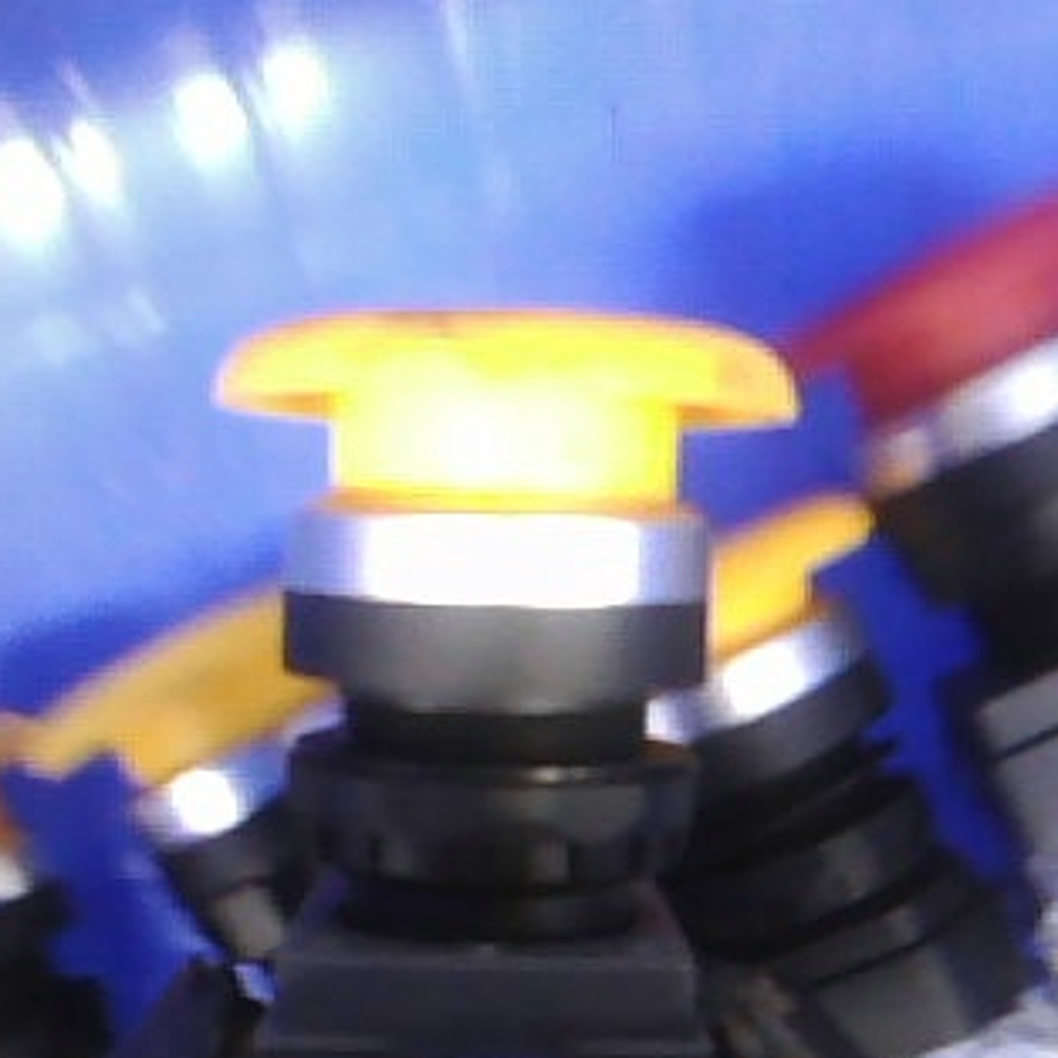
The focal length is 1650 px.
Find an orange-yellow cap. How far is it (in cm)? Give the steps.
Location: (461, 410)
Opposite edges: (224, 404), (791, 418)
Size in pixels = √((791 − 224)² + (418 − 404)²) = 567 px
Real size ≈ 4.1 cm
Depth = focal length × real size ÷ size in pixels = 1650 × 4.1 ÷ 567 = 11.9 cm
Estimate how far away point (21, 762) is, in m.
0.17
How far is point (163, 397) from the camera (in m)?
0.18
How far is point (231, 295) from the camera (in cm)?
18.4
